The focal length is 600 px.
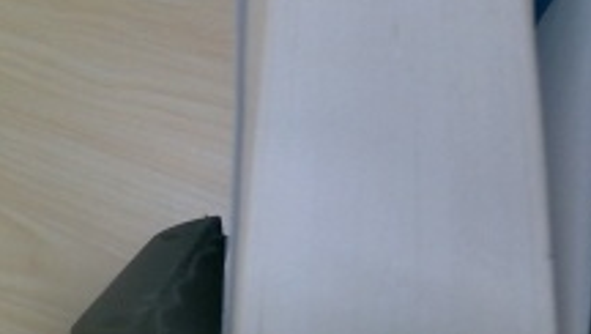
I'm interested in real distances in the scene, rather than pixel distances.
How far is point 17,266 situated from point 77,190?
2.13 inches

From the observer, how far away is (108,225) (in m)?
0.349

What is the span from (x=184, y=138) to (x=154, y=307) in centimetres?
29.2

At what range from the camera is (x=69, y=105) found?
0.390m

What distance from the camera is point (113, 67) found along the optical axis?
395mm

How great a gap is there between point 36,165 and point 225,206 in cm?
12.4

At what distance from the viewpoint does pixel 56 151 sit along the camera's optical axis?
37.7 cm

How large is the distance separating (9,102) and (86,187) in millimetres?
87

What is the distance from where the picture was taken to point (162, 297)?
79 mm

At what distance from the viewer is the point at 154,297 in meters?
0.078

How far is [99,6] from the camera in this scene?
419 mm

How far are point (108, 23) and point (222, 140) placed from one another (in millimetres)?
124

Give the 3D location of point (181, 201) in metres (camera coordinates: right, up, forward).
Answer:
(-0.063, -0.020, 0.345)

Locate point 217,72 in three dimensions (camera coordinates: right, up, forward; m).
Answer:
(-0.046, 0.057, 0.378)

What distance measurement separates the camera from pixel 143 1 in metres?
0.413

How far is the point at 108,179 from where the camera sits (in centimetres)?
36.1

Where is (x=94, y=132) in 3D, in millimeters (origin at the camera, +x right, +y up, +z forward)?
(-121, 20, 377)

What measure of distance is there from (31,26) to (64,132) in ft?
0.299
